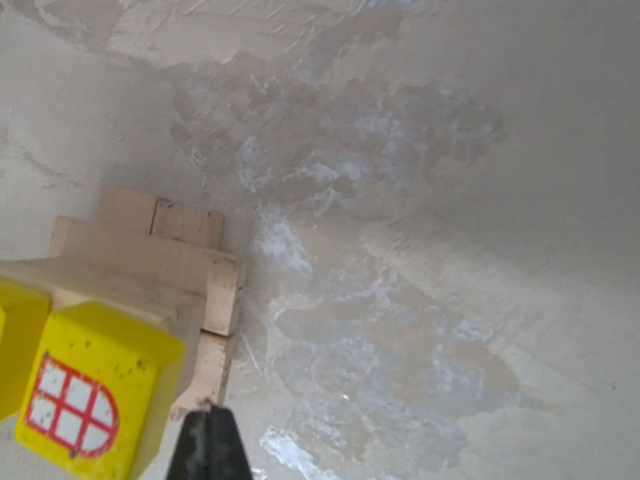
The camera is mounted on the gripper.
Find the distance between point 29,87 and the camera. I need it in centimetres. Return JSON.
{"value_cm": 18.8}
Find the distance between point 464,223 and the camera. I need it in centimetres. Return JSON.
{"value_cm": 18.3}
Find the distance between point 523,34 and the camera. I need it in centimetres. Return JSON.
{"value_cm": 18.2}
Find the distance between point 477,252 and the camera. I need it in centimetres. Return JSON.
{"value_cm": 18.3}
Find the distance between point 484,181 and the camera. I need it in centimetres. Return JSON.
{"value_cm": 18.3}
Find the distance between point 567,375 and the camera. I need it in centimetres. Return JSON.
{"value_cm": 18.3}
